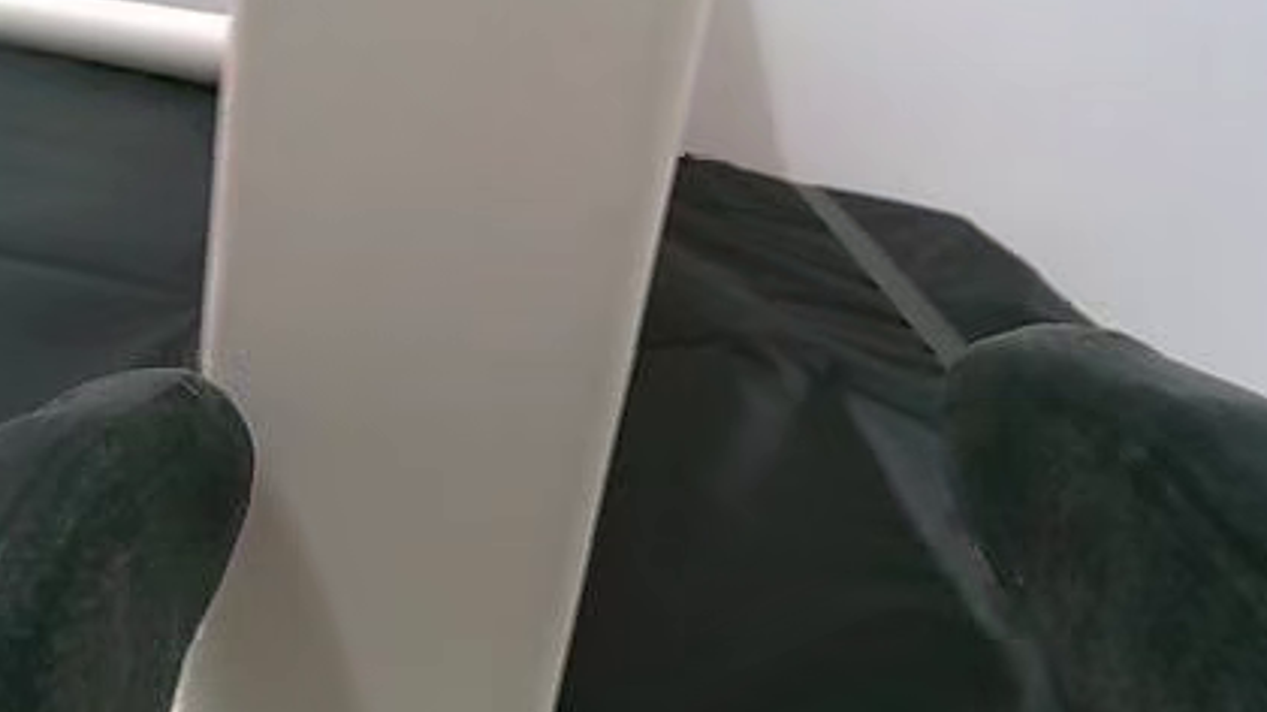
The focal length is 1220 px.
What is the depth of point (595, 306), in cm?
10.4
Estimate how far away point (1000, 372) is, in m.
0.095
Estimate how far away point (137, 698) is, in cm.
7.8
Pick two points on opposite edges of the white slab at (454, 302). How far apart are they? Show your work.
Physical span ≈ 3.6 cm
Edge pixels: (215, 269), (633, 327)
Apparent span = √((633 − 215)² + (327 − 269)²) = 422 px
